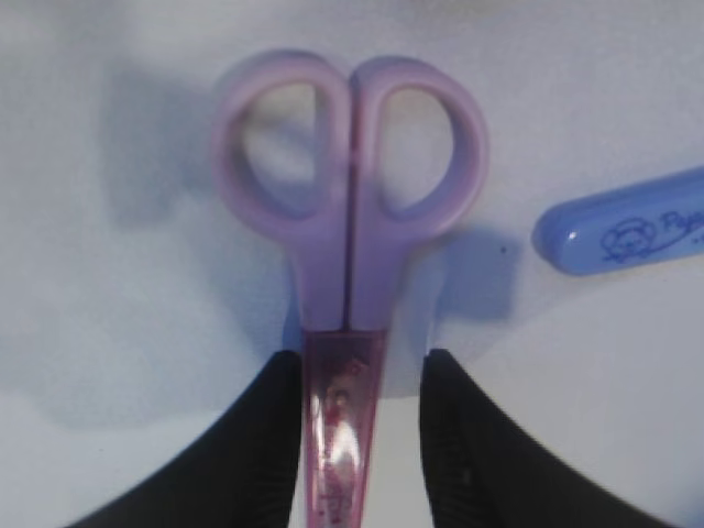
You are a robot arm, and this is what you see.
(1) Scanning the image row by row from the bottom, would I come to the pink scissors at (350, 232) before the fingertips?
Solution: No.
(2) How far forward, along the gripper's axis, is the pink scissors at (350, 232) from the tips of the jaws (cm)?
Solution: 0.5cm.
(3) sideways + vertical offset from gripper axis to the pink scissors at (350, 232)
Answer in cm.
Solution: Left 0.3cm, up 3.9cm.
